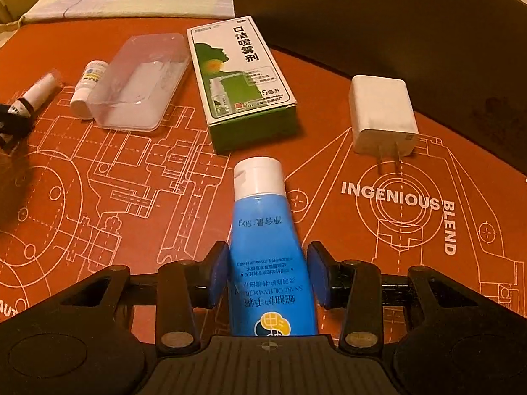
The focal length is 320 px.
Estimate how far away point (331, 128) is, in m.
0.214
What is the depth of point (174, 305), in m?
0.071
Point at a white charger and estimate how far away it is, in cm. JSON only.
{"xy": [380, 107], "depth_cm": 19.1}
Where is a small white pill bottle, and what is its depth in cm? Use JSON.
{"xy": [93, 72], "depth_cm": 21.7}
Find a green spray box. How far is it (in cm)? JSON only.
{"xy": [245, 92], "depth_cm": 19.1}
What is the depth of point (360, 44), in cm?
20.6
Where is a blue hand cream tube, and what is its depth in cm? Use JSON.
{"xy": [268, 286], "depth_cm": 12.1}
